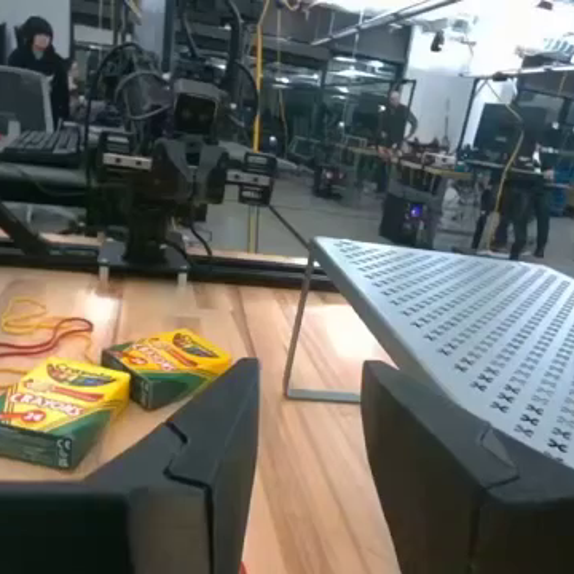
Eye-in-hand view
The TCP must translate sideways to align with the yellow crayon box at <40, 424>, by 16.8cm left.
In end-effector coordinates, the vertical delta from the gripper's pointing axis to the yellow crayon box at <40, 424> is 15.0cm down.
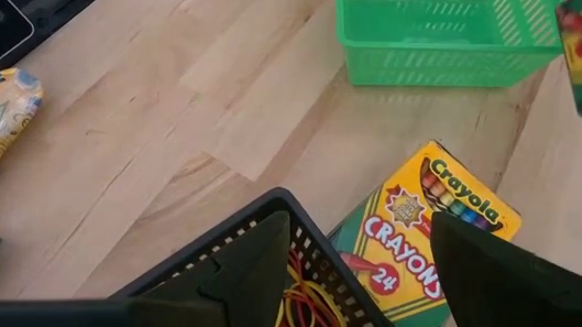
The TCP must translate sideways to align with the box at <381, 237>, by 1.6cm right.
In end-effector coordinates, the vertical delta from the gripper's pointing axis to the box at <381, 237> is 5.1cm down.
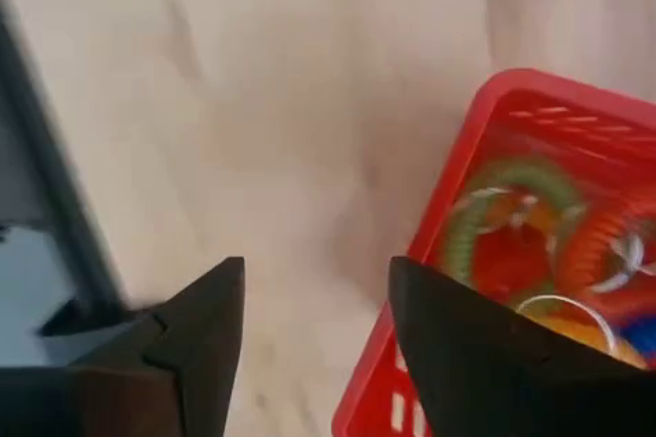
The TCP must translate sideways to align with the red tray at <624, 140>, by 9.5cm right.
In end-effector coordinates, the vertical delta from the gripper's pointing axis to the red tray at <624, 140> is 2.4cm up.
